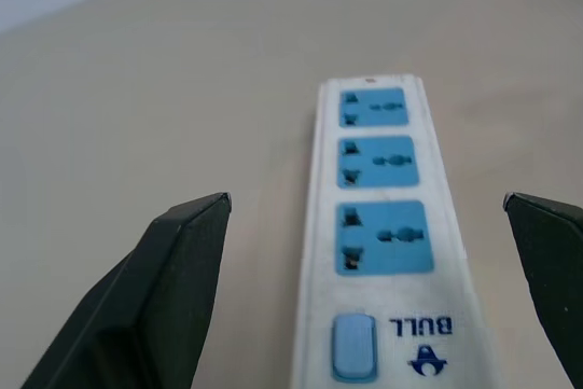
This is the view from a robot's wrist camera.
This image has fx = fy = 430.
Operator: Right or left? Which way must the power strip be moved for it to appear horizontally centred in the photo?
Robot: Left.
Operator: how far and which way, in camera directions (left/right, up/down, forward/back), is the power strip @ (392, 336) from the blue switch @ (354, 334)? In inches, please.
Robot: Right 0.4 in, down 0.0 in and forward 0.0 in.
Operator: Would a 1 in gap between the fingers be wide enough for the blue switch?
Robot: Yes.
